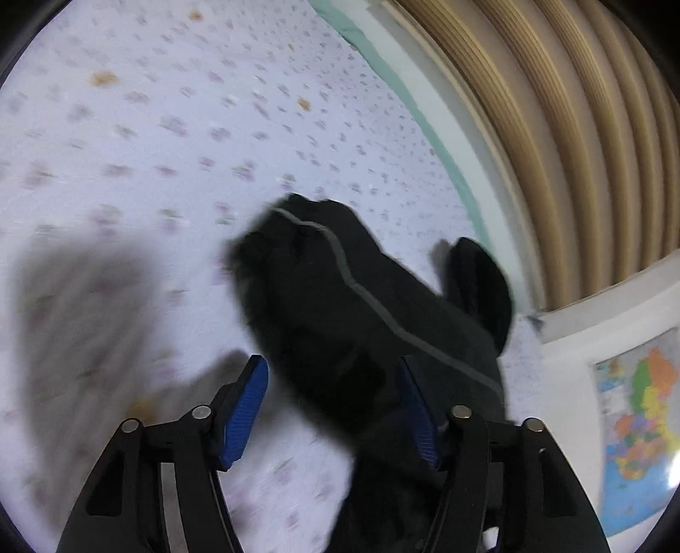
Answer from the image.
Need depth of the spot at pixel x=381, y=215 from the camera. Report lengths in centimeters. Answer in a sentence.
That's 30.0 cm.
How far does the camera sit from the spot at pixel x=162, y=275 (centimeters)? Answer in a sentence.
The spot at pixel x=162, y=275 sits about 10.4 cm away.
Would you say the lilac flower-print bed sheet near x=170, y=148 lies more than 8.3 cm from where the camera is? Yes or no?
yes
